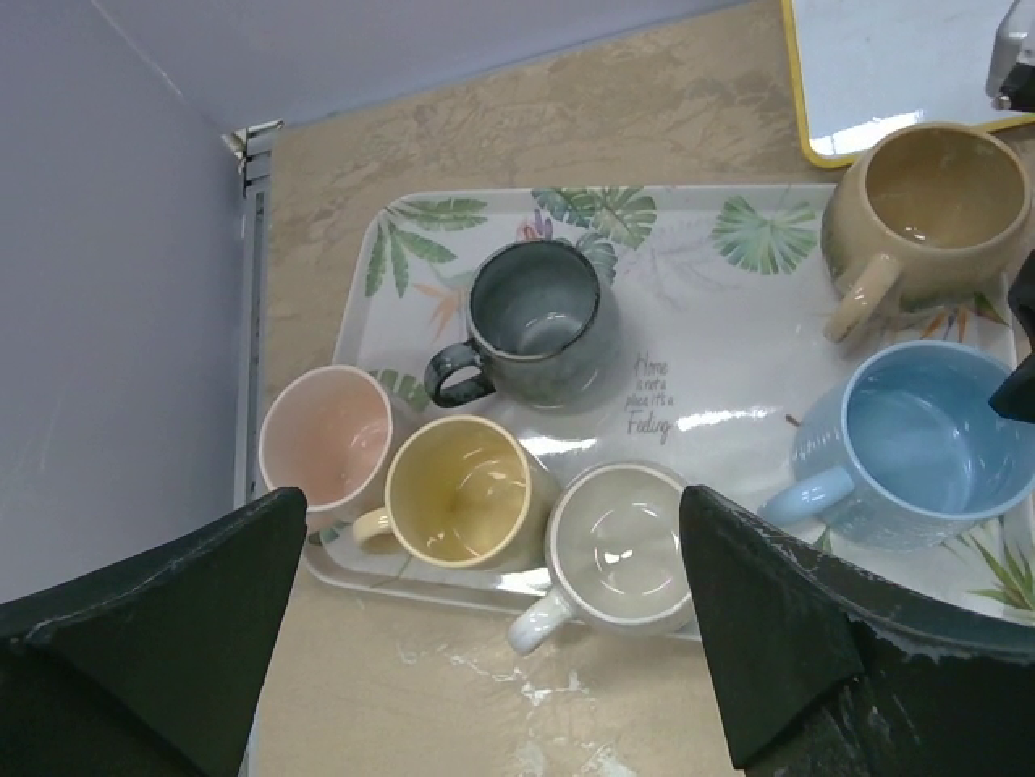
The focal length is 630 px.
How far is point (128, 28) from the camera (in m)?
0.505
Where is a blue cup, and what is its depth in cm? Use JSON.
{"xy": [903, 460], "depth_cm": 36.8}
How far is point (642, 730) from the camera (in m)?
0.363
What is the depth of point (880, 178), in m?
0.371
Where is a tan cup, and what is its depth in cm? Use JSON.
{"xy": [925, 219], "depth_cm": 39.8}
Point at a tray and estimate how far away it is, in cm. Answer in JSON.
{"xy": [717, 274], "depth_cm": 44.1}
